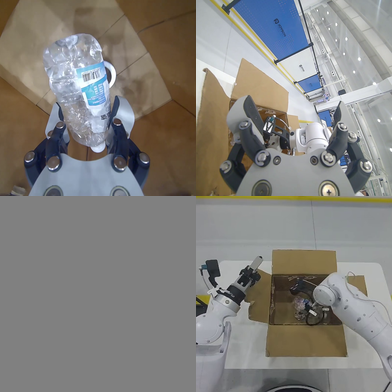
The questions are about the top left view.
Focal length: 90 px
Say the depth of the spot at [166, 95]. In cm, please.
approximately 18.1 cm

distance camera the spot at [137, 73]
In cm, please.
approximately 16.1 cm

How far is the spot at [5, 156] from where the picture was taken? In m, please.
approximately 0.105 m

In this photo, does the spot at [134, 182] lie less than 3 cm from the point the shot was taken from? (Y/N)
N

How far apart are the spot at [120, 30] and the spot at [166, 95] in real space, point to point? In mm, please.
approximately 148 mm

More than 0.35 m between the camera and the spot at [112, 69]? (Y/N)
N

